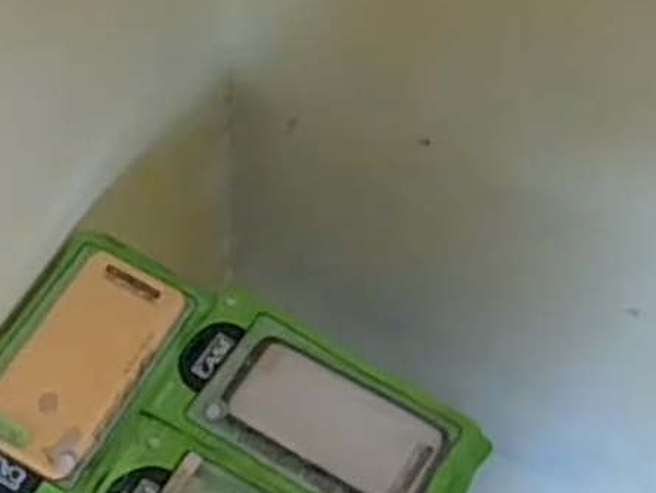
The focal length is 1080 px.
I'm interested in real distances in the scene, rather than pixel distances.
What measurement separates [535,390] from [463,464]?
404mm

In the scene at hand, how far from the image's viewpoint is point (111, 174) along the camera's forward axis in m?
0.826

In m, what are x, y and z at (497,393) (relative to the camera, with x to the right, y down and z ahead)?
(0.180, 0.156, 1.149)

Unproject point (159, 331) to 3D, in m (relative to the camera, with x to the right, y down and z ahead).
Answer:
(-0.118, 0.060, 0.757)

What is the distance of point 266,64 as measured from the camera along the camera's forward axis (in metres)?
0.924

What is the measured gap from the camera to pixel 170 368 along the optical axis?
0.744 meters

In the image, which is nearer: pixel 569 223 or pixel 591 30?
pixel 591 30

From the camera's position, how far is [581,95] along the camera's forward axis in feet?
2.559

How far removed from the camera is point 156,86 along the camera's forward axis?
839mm

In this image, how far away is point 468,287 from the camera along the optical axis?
40.82 inches

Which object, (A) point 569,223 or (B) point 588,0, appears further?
(A) point 569,223

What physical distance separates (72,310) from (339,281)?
1.309ft

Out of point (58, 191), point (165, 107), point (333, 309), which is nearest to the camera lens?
point (58, 191)

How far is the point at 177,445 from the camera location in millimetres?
714

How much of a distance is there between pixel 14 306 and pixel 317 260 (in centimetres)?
40.5

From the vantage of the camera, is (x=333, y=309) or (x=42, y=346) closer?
(x=42, y=346)

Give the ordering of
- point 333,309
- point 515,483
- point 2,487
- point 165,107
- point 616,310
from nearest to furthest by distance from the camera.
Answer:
point 2,487
point 165,107
point 616,310
point 333,309
point 515,483

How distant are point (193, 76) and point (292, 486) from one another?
1.190 ft

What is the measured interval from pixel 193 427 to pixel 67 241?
172mm

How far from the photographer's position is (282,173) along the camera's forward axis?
103.3 centimetres

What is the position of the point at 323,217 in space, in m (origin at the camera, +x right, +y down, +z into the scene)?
(-0.004, -0.027, 1.049)

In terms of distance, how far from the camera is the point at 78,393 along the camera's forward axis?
2.395 ft

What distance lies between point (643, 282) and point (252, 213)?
1.268 ft
